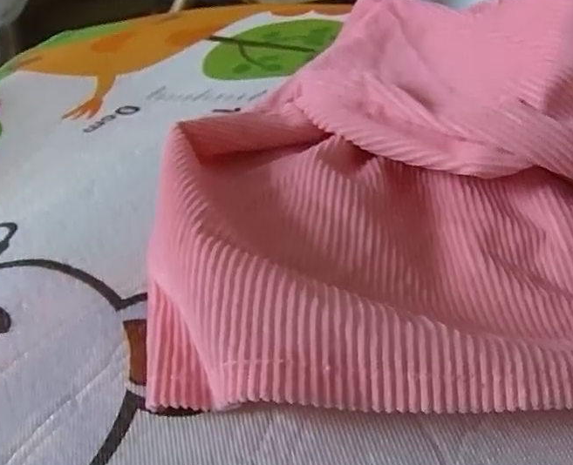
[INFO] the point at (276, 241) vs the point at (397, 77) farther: The point at (397, 77).
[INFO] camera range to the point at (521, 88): 10.4 inches.
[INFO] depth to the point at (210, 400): 7.6 inches.
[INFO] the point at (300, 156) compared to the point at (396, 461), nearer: The point at (396, 461).
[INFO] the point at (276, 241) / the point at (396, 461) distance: 3.7 inches.
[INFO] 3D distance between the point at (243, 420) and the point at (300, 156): 5.3 inches.
